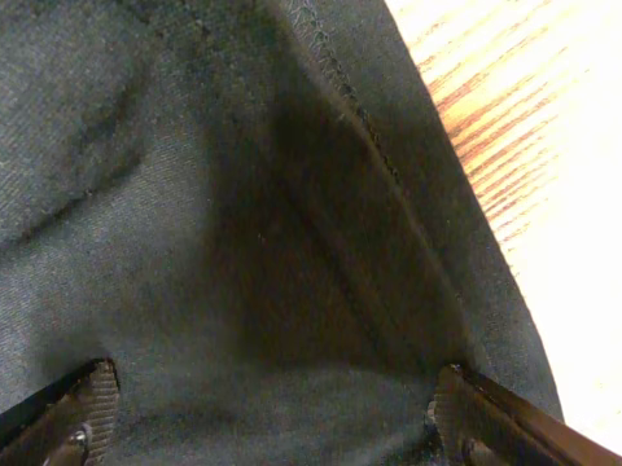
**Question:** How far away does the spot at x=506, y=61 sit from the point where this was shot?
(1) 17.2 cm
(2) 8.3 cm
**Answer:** 2

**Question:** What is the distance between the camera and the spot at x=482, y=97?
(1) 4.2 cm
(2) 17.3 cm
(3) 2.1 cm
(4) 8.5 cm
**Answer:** 4

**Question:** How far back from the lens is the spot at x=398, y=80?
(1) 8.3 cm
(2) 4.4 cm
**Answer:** 1

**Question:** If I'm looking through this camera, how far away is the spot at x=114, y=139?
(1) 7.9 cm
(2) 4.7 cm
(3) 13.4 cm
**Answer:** 1

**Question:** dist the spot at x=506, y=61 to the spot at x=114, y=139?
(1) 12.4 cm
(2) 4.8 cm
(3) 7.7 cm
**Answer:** 3

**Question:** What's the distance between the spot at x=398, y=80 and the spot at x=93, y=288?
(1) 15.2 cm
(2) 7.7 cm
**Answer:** 2

